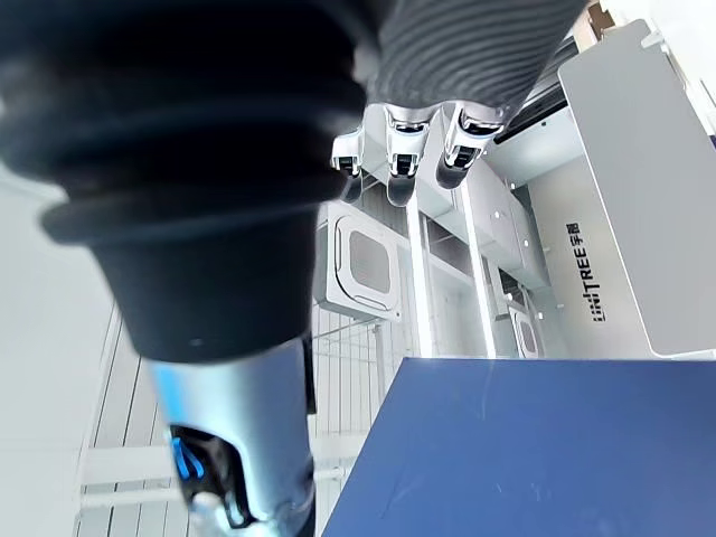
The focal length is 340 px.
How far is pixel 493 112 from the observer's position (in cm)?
9.3

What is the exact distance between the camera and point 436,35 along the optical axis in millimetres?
70

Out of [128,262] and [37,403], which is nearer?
[128,262]

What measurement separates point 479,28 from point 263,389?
0.284ft

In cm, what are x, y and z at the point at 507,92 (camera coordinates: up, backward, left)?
(4.6, -8.1, -3.8)

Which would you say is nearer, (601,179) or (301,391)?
(301,391)

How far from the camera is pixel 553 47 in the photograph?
76mm

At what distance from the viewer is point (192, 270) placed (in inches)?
2.39

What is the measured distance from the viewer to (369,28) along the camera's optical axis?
63mm

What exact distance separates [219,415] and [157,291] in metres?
0.028

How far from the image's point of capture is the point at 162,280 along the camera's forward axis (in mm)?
62

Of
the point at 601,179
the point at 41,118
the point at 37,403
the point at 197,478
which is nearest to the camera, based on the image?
the point at 41,118

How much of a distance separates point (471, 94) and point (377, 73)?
2.4cm

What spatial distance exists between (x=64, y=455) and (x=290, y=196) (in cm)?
195.6

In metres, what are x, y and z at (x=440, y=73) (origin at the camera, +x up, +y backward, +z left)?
(0.048, -0.077, -0.021)

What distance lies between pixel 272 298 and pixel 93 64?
0.146 ft

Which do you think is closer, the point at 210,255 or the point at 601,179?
the point at 210,255

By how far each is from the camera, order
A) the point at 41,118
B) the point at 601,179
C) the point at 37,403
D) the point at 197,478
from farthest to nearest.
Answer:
the point at 37,403 → the point at 601,179 → the point at 197,478 → the point at 41,118

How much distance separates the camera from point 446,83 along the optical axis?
7.9cm

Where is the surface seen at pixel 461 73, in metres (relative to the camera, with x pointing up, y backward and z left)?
(0.047, -0.076, -0.026)

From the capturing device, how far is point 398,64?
0.245 ft

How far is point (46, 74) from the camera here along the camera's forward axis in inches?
1.89

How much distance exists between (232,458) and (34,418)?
6.231 feet
